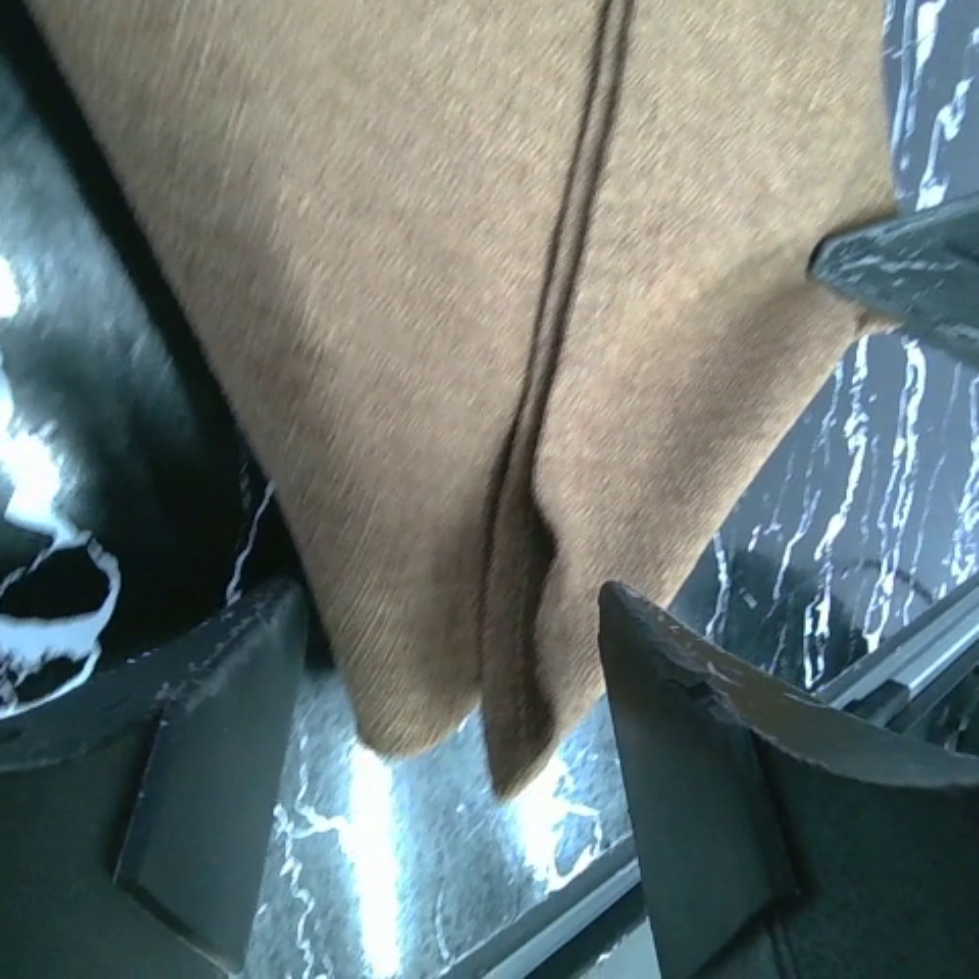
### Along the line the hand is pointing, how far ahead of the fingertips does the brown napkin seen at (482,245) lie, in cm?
It's 5cm.

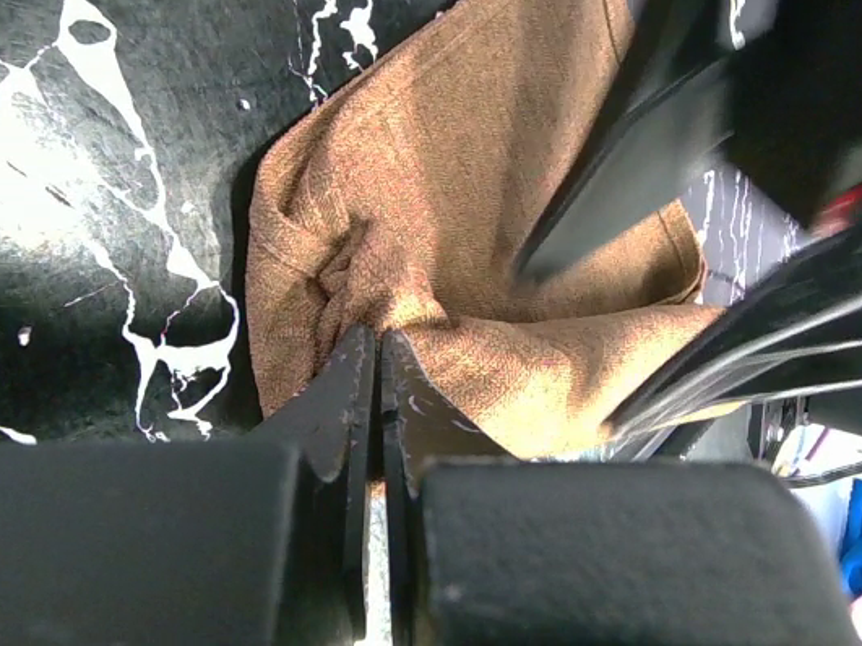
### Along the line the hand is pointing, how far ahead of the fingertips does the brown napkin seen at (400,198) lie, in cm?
It's 4cm.

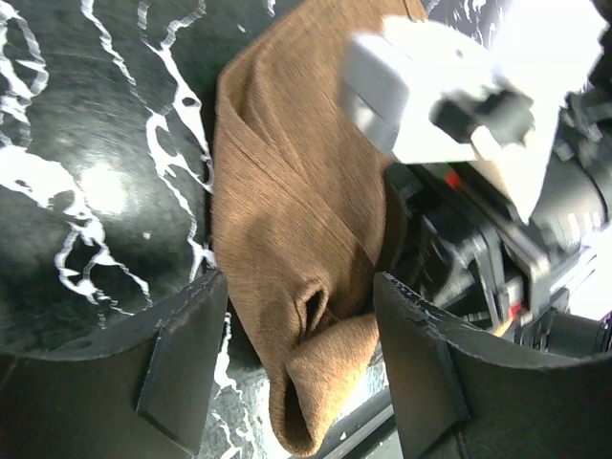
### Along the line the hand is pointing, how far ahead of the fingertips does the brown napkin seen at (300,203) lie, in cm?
It's 5cm.

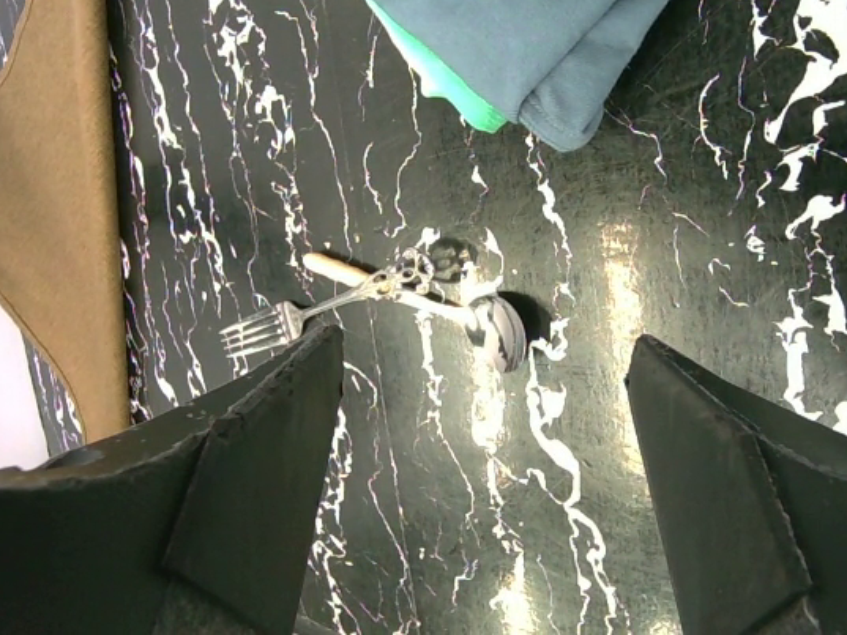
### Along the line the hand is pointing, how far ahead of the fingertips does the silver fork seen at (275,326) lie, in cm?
It's 16cm.

